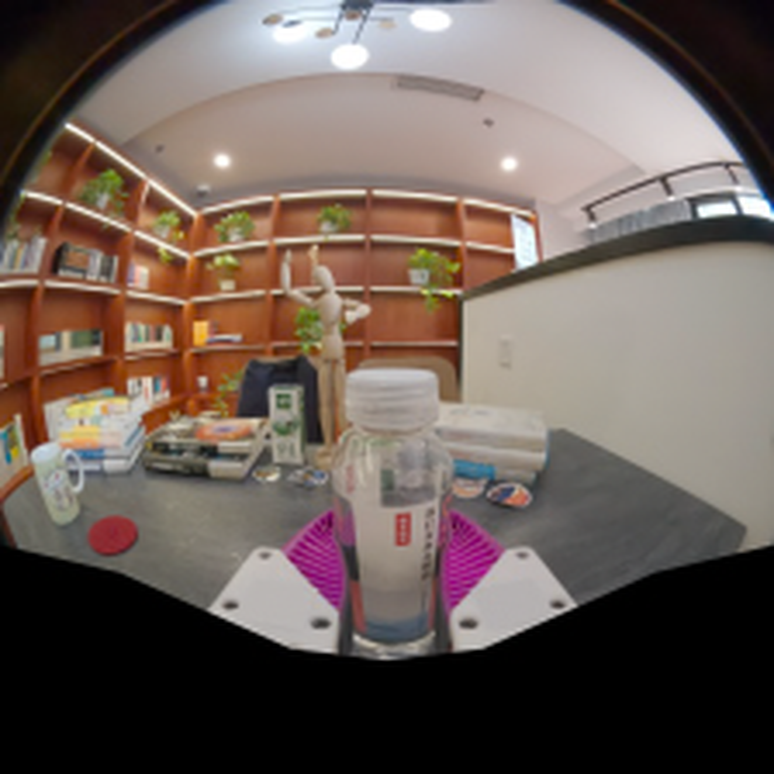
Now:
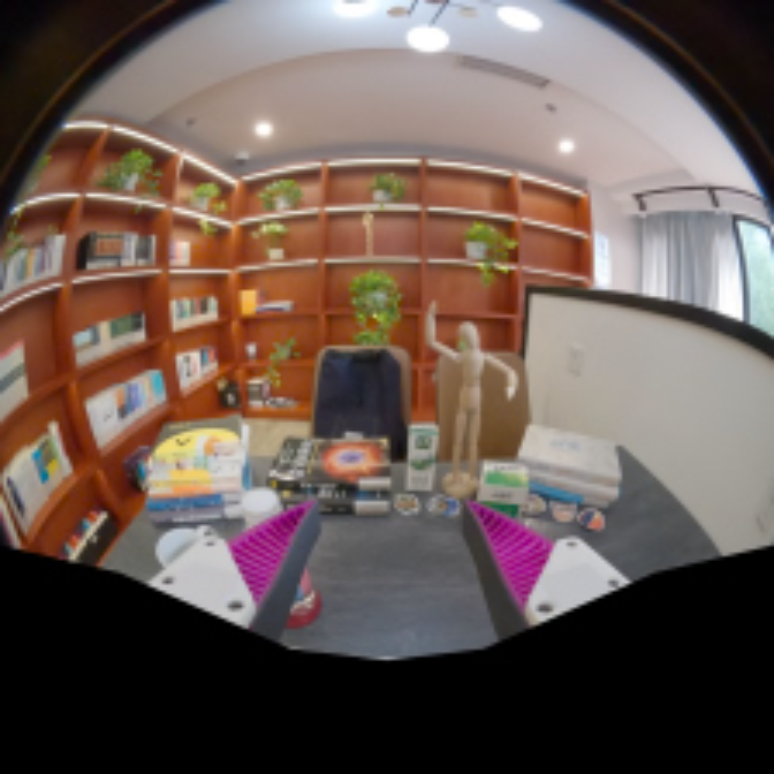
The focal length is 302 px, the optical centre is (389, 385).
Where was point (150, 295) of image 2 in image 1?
[108, 313]
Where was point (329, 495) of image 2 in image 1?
[191, 457]
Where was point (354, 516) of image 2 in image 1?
[209, 479]
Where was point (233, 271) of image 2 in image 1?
[187, 302]
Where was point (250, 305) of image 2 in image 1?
[201, 336]
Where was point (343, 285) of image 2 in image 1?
[289, 316]
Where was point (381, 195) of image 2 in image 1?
[328, 226]
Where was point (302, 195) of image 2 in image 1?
[254, 227]
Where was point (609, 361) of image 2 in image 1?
[538, 340]
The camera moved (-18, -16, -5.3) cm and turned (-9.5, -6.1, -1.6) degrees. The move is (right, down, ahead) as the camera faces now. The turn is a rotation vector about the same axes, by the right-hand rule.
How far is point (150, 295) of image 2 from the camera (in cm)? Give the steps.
In image 1: (108, 313)
Lens distortion: too large to triangulate
Depth by eye: about 138.5 cm
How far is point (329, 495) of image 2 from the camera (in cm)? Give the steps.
In image 1: (191, 457)
Lens distortion: too large to triangulate
Depth by eye: about 51.0 cm
